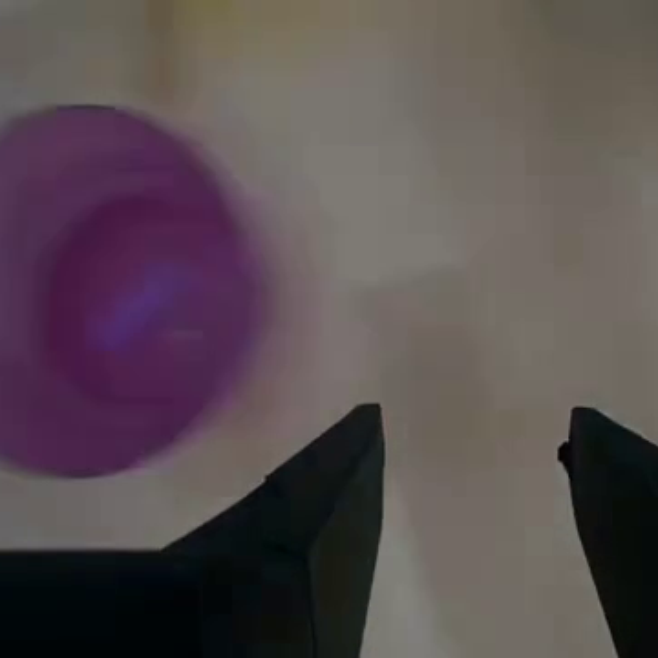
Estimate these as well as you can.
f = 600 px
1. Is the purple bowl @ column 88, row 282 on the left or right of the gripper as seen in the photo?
left
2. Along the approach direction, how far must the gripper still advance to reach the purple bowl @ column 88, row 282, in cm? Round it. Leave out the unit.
12
